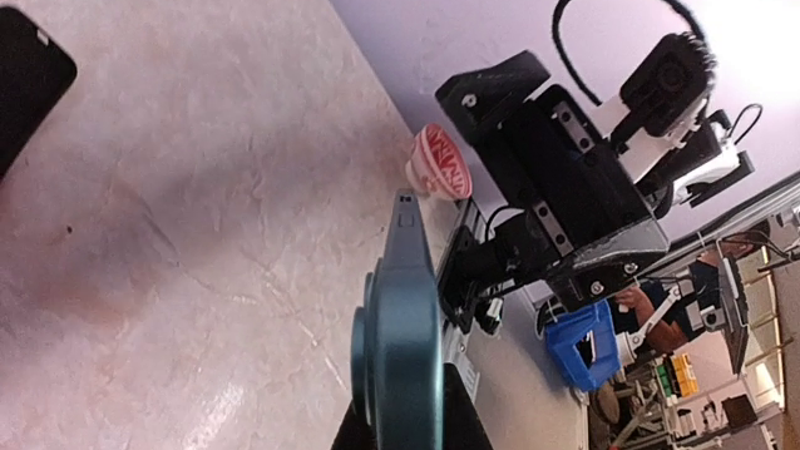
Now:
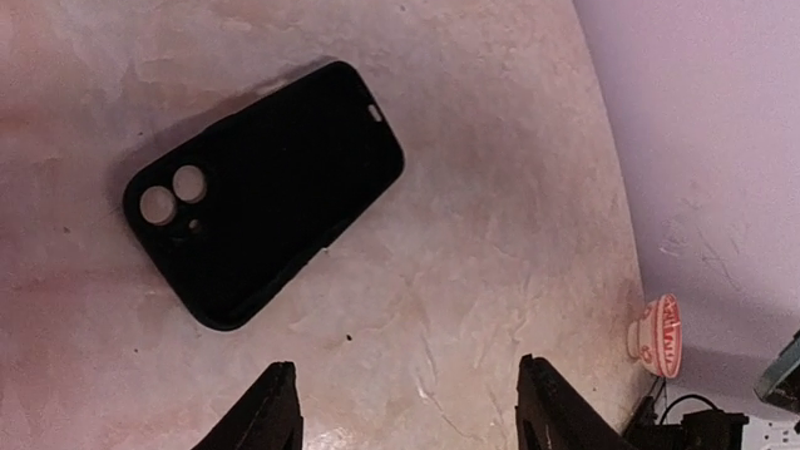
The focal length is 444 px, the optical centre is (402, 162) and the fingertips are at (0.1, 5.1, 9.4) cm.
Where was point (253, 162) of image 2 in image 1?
out of view
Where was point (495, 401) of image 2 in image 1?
[256, 258]
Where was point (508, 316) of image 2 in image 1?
[239, 178]
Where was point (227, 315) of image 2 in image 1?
out of view
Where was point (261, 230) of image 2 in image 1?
out of view
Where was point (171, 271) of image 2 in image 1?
out of view
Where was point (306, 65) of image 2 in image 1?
out of view
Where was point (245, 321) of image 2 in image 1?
out of view
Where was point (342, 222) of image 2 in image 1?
[29, 131]
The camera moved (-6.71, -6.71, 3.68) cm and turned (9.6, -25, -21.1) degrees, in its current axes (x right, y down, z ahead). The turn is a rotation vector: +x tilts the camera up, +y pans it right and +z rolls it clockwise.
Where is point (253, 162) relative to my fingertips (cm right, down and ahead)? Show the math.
Match in image 1: out of view, so can't triangulate
Estimated depth: about 19.9 cm
Right of the camera: about -6.9 cm
Down from the camera: about 0.0 cm
From the fingertips = (right, down, depth) - fingertips = (-6.9, 0.0, 19.9) - (0.1, 5.1, 9.4) = (-7.0, -5.1, 10.5) cm
If I closed now, would that point be between the fingertips? no
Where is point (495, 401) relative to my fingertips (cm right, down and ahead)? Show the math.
Match in image 1: (256, 258)
Lens distortion: too large to triangulate
Estimated depth: about 28.4 cm
Right of the camera: about 6.7 cm
Down from the camera: about 17.3 cm
From the fingertips = (right, down, depth) - fingertips = (6.7, 17.3, 28.4) - (0.1, 5.1, 9.4) = (6.6, 12.2, 19.0) cm
If I closed now, would that point be between the fingertips? no
